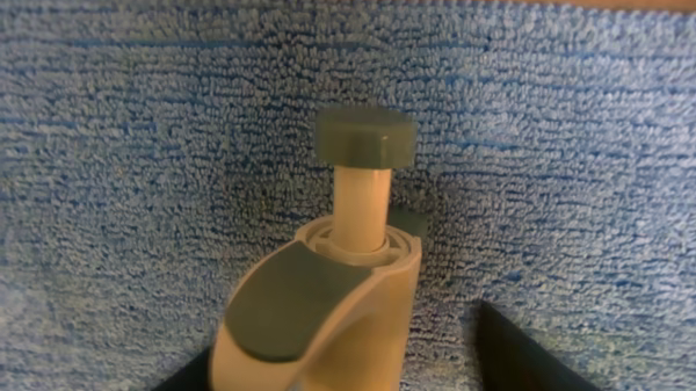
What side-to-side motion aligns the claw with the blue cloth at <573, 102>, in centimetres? 4.7 to the right
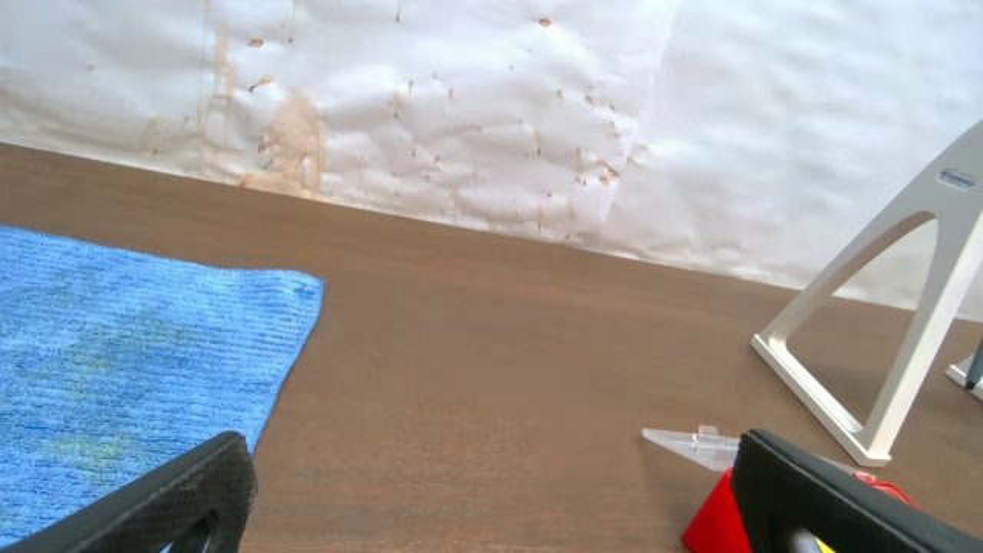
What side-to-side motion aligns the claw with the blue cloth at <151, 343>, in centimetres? 23.1 to the left
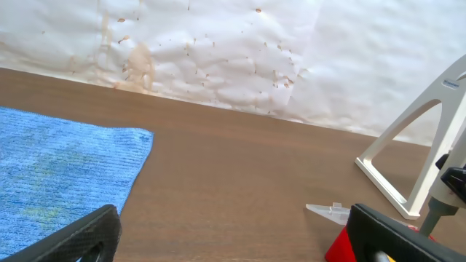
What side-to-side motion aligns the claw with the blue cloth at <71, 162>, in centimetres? 23.1 to the left
